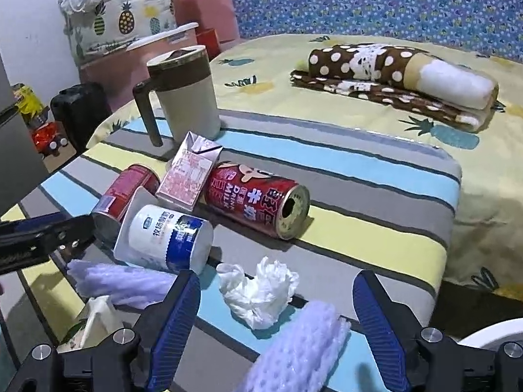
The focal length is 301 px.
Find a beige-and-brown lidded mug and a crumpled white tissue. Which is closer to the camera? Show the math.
Beige-and-brown lidded mug: pixel (184, 98), depth: about 37.0 cm
Crumpled white tissue: pixel (259, 293), depth: about 18.2 cm
Comparison: 18.2 < 37.0
Closer: crumpled white tissue
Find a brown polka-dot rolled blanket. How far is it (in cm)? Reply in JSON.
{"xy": [384, 76], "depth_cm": 60.9}
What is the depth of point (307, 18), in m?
1.232
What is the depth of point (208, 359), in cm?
18.1
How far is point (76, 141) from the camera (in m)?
1.077
